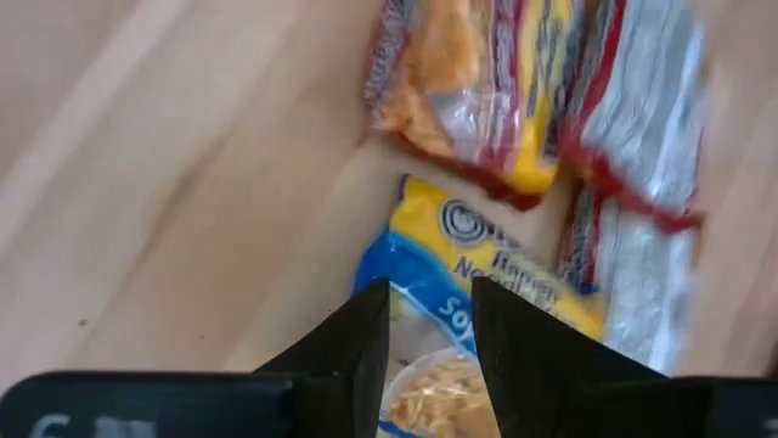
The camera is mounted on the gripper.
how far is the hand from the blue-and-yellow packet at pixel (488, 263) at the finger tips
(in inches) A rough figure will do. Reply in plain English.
3 in.

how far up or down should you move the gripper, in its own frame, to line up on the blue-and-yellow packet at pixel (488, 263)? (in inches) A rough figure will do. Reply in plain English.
It's 1 in down.

